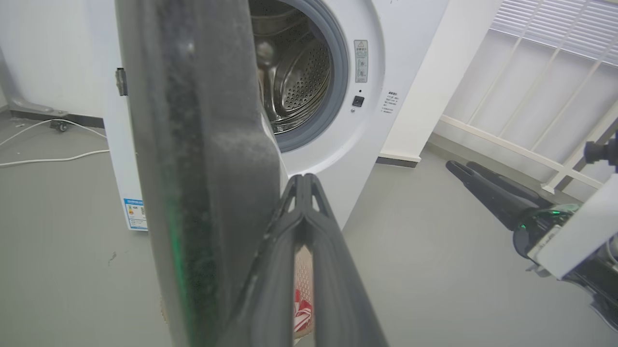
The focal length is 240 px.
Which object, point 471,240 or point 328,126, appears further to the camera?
point 471,240

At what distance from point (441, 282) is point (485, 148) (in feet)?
4.547

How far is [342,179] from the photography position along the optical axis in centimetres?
62.0

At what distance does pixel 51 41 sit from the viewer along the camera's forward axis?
811 mm

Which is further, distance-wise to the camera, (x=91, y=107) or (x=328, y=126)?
(x=91, y=107)

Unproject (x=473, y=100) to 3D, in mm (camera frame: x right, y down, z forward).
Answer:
(1173, -465, 1652)

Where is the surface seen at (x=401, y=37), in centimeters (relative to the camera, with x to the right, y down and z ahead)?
(17.7, -24.4, 44.3)

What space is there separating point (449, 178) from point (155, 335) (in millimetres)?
1516

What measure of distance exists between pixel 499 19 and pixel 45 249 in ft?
7.520

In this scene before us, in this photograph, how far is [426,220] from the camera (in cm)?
102.6

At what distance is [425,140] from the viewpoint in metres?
1.340

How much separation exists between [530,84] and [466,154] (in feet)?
1.860

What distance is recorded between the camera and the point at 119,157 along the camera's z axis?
0.506 meters

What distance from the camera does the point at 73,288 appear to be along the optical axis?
0.505m

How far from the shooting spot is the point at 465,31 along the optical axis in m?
1.031

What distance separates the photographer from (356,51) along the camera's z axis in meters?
0.465

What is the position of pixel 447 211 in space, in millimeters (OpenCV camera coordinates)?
(663, 214, 1121)

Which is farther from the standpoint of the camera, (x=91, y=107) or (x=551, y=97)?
(x=551, y=97)

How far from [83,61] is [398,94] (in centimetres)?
114.3

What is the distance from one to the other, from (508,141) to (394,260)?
4.679 ft

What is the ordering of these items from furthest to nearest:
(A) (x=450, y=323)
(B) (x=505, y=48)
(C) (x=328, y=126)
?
1. (B) (x=505, y=48)
2. (A) (x=450, y=323)
3. (C) (x=328, y=126)

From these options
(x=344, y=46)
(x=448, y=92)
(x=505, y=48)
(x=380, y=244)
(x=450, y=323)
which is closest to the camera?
(x=344, y=46)

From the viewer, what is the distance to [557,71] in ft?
4.331
